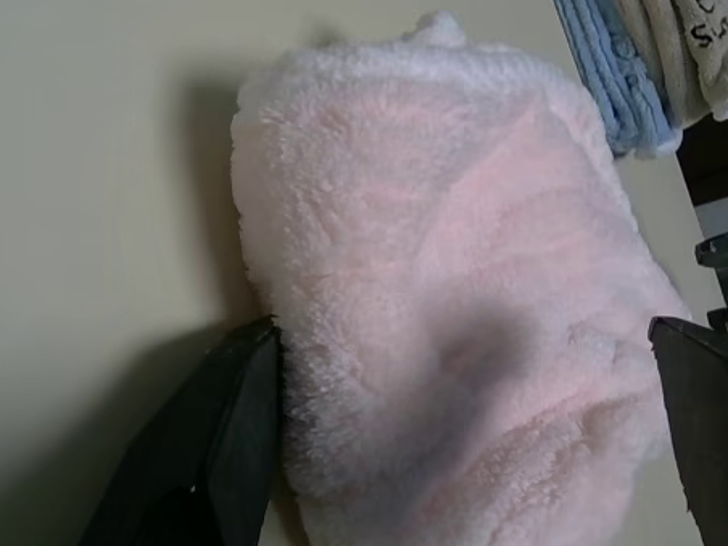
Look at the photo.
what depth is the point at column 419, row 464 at 120 millimeters
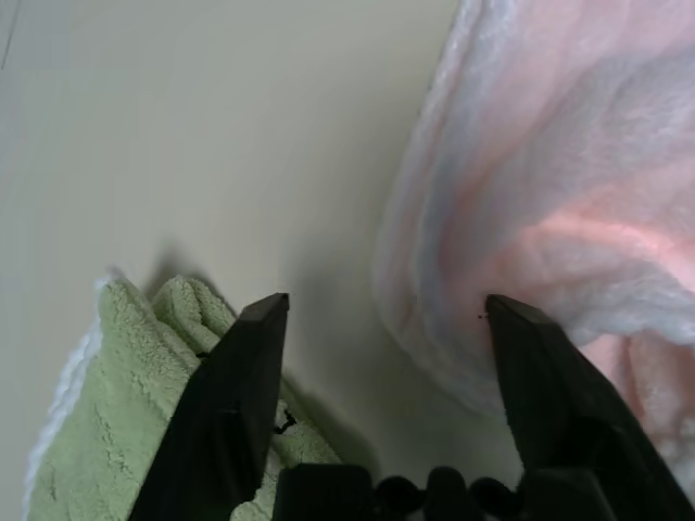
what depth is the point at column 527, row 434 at 103 millimeters
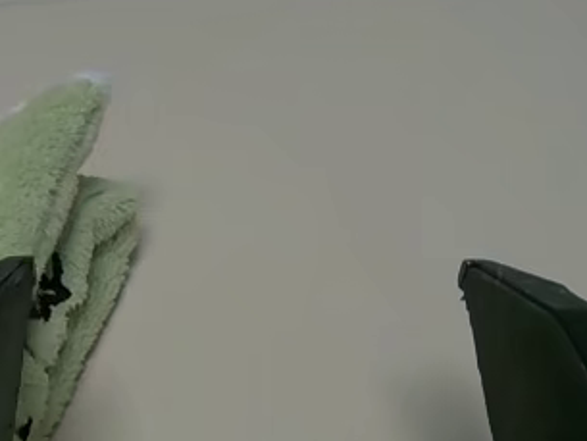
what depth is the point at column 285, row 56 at 284 millimeters
